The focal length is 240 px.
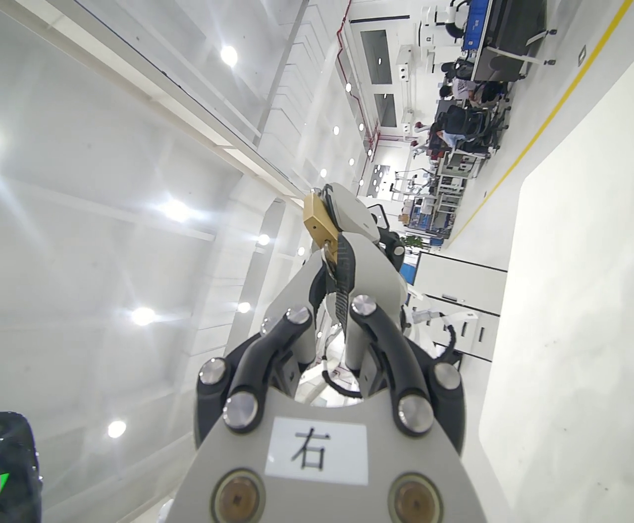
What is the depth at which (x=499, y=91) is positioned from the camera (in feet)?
12.409

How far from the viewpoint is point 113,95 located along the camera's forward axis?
2.440 m

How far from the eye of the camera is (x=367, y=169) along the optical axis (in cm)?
772.1

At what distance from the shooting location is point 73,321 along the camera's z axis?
2540 mm

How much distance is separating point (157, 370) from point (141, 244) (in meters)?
2.226

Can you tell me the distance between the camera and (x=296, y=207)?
551.5 centimetres

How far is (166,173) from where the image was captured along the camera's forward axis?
318.6 cm

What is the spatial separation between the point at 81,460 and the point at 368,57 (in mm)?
9430

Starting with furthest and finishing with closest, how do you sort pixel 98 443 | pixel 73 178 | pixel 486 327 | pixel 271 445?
pixel 98 443 → pixel 73 178 → pixel 486 327 → pixel 271 445

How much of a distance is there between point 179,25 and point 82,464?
20.027 feet

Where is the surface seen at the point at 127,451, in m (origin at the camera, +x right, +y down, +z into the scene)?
(-2.916, 3.155, 3.243)

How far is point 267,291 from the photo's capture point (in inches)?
208.48

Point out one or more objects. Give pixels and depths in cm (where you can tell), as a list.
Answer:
- lock [318, 220]: 16.6 cm
- white label [318, 453]: 5.5 cm
- key [326, 257]

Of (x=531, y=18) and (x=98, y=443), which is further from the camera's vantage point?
(x=98, y=443)

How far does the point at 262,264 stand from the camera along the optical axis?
204.68 inches

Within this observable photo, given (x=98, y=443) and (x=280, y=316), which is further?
(x=98, y=443)

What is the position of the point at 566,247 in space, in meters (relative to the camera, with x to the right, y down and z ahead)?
(0.385, 0.000, 0.336)

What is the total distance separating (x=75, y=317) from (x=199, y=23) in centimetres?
422.2
